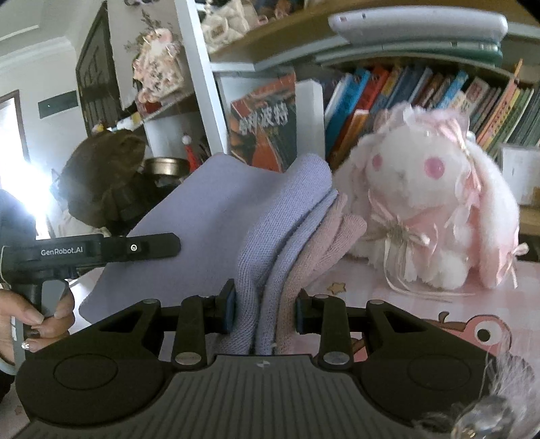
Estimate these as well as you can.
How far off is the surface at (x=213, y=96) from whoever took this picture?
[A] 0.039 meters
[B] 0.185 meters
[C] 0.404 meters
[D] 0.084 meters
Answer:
C
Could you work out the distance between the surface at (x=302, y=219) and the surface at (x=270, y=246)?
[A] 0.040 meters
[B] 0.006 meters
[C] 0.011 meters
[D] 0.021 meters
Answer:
D
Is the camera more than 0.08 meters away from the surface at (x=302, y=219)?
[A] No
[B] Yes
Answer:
B
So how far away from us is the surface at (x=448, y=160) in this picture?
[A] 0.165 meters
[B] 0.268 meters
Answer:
A
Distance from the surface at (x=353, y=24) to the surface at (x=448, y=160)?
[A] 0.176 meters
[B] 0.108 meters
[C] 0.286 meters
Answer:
A
